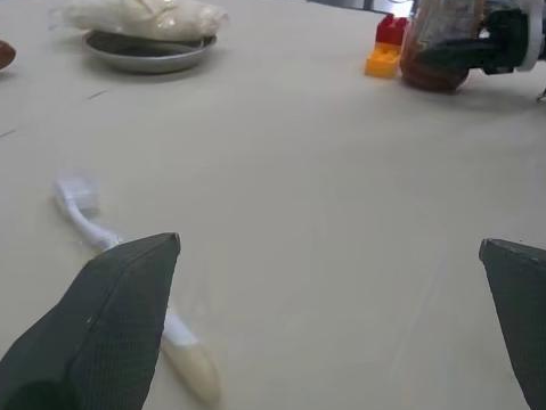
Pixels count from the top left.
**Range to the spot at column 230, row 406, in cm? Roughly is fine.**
17 centimetres or so.

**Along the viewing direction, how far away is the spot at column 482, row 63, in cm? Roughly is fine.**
Somewhere near 44 centimetres.

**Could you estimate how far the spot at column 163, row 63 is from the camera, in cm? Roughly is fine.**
It's roughly 46 centimetres from the lens.

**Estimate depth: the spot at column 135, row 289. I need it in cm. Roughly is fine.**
Estimated at 8 centimetres.

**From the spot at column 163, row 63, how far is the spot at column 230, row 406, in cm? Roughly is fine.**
It's about 38 centimetres.

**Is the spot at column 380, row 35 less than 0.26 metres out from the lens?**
No

